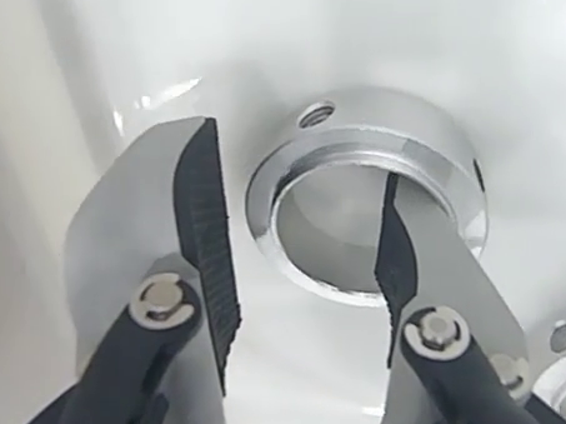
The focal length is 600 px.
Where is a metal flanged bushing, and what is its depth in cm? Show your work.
Position in the image: (316, 191)
Edge pixels: (260, 244), (468, 140)
Apparent size = sqrt((468 - 260)^2 + (244 - 140)^2) = 233 px
True size: about 4.9 cm
Depth = focal length * true size / apparent size = 600 * 4.9 / 233 = 12.6 cm
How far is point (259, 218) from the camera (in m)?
0.128
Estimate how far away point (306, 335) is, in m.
0.168
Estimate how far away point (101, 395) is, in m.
0.077
